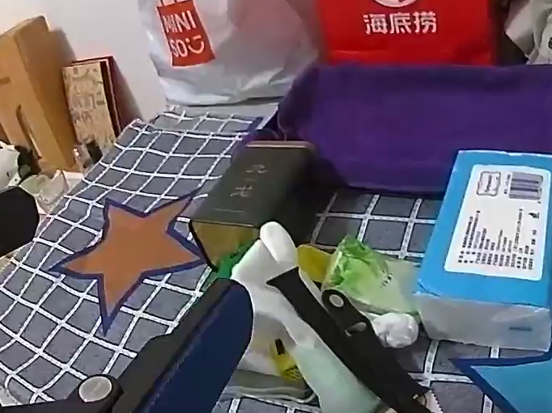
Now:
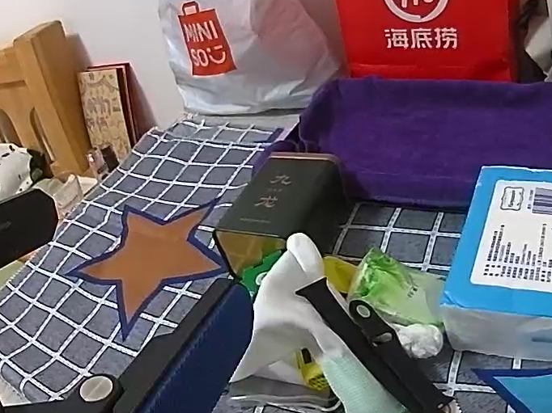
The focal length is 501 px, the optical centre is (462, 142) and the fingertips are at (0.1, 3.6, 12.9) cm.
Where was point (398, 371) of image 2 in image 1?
[371, 362]
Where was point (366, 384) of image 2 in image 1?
[340, 375]
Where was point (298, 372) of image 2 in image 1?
[272, 363]
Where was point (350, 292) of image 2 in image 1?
[324, 282]
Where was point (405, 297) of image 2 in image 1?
[380, 286]
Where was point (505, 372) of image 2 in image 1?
[482, 362]
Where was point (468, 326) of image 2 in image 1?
[443, 315]
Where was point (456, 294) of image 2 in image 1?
[429, 282]
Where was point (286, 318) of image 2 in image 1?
[256, 309]
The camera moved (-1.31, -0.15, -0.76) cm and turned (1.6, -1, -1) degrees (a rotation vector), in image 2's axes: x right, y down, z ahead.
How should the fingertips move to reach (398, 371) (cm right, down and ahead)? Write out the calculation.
Same point in image 1: (371, 362)
Lens distortion: too large to triangulate
Estimated depth ≈ 29.7 cm
Right of the camera ≈ -4.2 cm
Down from the camera ≈ 14.9 cm
From the fingertips = (right, down, depth) − fingertips = (-4.2, 14.9, 29.7) − (0.1, 3.6, 12.9) = (-4.3, 11.3, 16.8) cm
Would the fingertips close on that exact spot? no
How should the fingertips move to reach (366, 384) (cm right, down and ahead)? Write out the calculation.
Same point in image 1: (340, 375)
Lens distortion: too large to triangulate
Estimated depth ≈ 27.8 cm
Right of the camera ≈ -5.9 cm
Down from the camera ≈ 14.9 cm
From the fingertips = (right, down, depth) − fingertips = (-5.9, 14.9, 27.8) − (0.1, 3.6, 12.9) = (-6.0, 11.3, 14.9) cm
Would the fingertips close on that exact spot? no
